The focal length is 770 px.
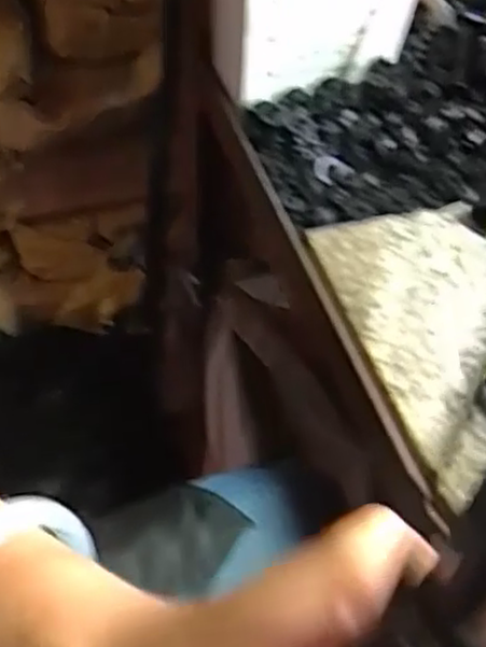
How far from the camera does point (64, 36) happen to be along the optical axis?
3.354 ft

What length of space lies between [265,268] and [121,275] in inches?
21.79

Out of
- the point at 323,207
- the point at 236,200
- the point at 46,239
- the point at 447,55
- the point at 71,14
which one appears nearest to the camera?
the point at 323,207

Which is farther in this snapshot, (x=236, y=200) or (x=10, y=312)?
(x=10, y=312)

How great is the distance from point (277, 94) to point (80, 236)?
2.594ft

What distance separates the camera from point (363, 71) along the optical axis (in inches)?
21.08

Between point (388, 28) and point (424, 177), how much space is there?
117 mm

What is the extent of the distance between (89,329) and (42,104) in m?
0.393

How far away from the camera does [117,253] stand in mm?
1293

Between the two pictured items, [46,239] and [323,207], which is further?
[46,239]

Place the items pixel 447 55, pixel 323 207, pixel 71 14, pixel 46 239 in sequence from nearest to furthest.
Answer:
pixel 323 207 → pixel 447 55 → pixel 71 14 → pixel 46 239

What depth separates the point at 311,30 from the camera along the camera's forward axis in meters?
0.511

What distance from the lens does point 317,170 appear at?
19.29 inches

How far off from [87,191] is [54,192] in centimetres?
5.2

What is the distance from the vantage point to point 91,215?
4.159 feet

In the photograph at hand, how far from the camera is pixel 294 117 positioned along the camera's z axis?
0.512 metres

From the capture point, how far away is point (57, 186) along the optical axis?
1244 millimetres

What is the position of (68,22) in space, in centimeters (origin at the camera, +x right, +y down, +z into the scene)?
(-22.8, -39.6, 100.9)

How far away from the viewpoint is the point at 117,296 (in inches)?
51.17

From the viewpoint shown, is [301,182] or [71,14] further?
[71,14]

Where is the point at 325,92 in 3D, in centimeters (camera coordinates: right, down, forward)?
(5.7, -16.0, 52.3)

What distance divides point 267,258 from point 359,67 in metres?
0.278

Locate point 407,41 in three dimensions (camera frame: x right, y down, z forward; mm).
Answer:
(117, -201, 533)
